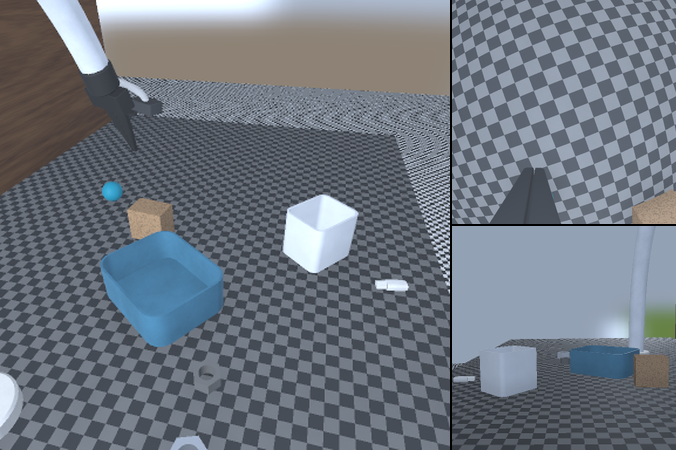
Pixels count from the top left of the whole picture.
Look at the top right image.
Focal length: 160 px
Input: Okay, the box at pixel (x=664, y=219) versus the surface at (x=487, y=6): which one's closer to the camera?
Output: The nearer one is the box at pixel (x=664, y=219).
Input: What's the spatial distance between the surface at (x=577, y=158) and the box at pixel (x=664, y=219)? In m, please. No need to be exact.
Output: Estimated: 0.13 m.
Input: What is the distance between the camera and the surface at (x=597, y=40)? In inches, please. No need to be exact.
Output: 7 in or so.
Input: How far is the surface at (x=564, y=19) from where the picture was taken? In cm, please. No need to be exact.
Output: That's 17 cm.
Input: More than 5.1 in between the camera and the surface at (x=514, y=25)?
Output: Yes
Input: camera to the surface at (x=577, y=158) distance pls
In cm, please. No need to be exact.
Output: I'd say 17 cm.
